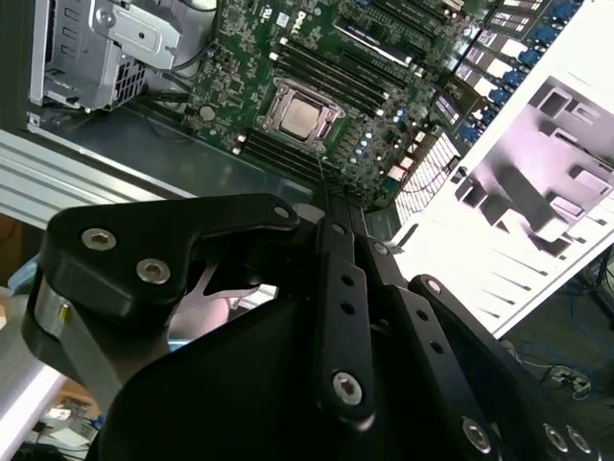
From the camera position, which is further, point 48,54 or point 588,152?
point 588,152

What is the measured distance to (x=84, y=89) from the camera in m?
0.398

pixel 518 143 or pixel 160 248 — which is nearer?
pixel 160 248

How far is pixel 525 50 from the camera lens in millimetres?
345

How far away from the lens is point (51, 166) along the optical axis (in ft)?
1.957

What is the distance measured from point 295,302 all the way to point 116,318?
0.038m

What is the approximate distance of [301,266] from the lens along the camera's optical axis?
0.112 meters

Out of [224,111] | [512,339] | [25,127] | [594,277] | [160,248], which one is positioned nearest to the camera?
[160,248]

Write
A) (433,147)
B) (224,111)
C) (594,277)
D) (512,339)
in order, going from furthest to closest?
(512,339) → (594,277) → (224,111) → (433,147)

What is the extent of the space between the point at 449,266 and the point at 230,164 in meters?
0.405

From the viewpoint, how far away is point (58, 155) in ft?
1.281

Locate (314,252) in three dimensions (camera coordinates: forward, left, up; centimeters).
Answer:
(10.7, -0.2, -0.7)

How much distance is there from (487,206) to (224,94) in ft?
1.365

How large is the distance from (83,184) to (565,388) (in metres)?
2.532

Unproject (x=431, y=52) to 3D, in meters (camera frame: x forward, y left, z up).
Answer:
(0.452, -0.150, 0.210)

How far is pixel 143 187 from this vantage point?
407mm

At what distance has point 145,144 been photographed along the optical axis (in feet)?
1.497

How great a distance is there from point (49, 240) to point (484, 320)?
78.0 cm

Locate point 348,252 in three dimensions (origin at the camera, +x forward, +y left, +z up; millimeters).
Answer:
(110, -12, -7)

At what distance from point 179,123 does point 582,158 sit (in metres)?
0.564

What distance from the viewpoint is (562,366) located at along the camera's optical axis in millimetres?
2027

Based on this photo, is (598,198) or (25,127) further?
(598,198)

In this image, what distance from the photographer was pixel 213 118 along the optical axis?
0.514 m
